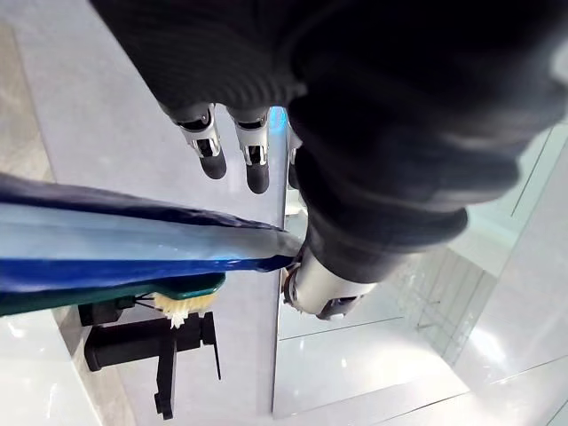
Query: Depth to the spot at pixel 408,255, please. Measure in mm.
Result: 73 millimetres
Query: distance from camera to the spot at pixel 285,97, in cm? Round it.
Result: 7 centimetres
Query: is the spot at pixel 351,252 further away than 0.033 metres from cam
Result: yep
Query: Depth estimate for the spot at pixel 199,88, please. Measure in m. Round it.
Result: 0.07 metres
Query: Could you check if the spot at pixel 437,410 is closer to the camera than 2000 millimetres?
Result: yep
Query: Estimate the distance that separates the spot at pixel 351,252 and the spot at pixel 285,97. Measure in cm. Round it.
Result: 5 centimetres
